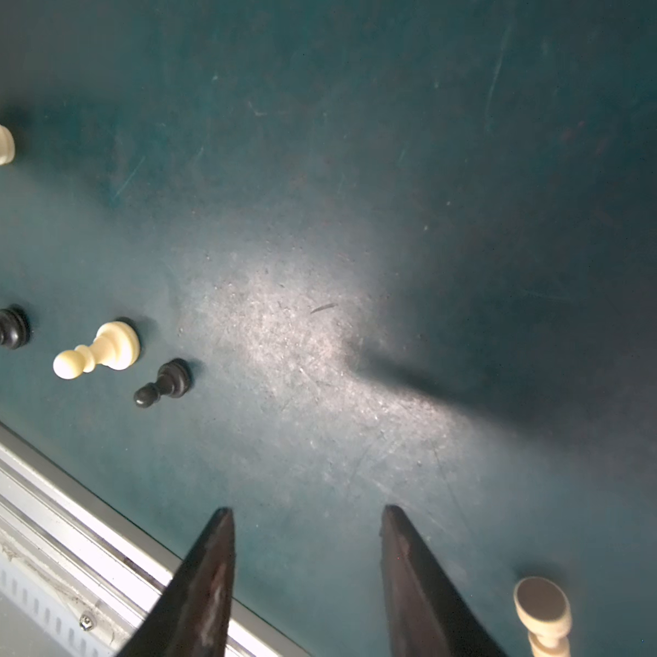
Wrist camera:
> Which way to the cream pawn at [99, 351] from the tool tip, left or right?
Left.
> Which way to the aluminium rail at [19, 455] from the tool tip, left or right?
Left.
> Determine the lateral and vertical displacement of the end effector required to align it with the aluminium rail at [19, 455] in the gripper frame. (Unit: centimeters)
Left by 17.7 centimeters and down by 8.7 centimeters.
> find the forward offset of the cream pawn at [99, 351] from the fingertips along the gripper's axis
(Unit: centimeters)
Around 7.9 centimeters.
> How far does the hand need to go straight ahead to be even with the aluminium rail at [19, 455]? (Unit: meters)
Around 0.111 meters.
